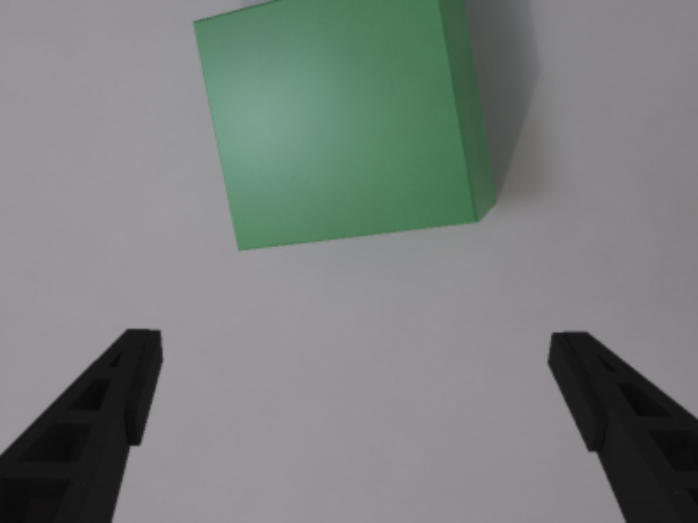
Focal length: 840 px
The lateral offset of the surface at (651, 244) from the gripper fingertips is 4.0 inches right.
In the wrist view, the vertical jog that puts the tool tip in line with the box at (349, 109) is 0.5 inches up.
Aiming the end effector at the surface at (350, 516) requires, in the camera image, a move down.
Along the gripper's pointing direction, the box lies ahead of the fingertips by 4.5 inches.
